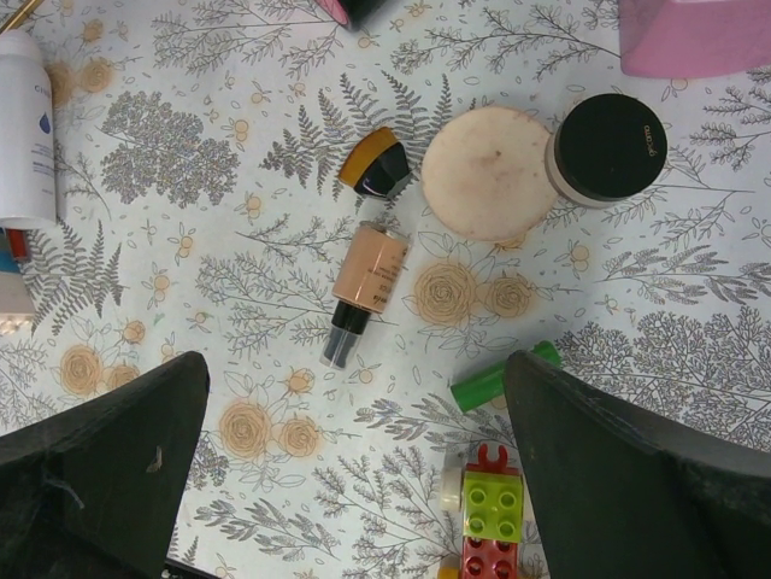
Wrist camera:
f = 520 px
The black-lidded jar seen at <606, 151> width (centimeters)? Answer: 6.7 centimeters
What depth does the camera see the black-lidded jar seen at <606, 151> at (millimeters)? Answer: 298 millimeters
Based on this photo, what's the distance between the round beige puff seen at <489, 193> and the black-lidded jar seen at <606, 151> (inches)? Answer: 2.8 inches
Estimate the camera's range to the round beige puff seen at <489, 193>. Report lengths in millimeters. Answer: 333 millimeters
